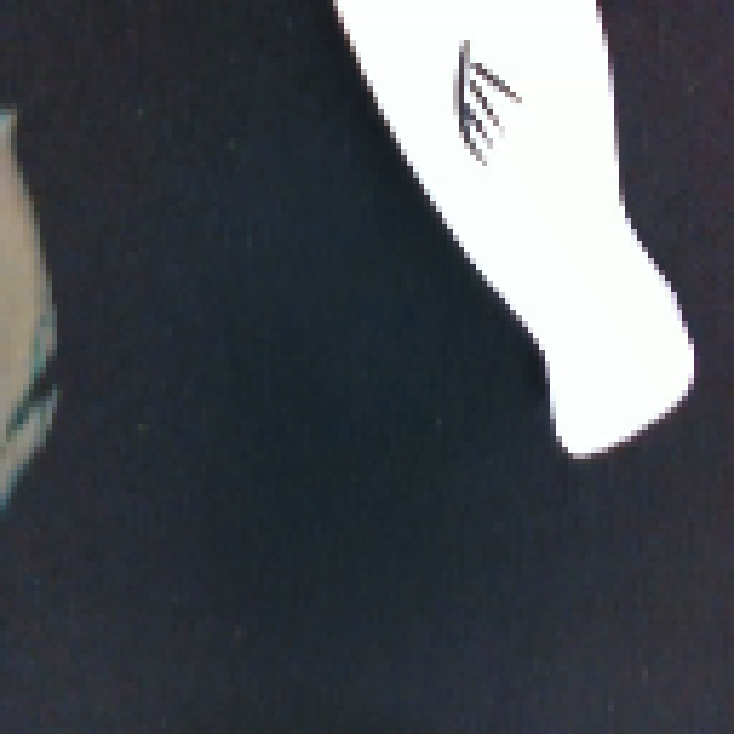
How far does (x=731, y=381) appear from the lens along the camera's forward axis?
0.119 m
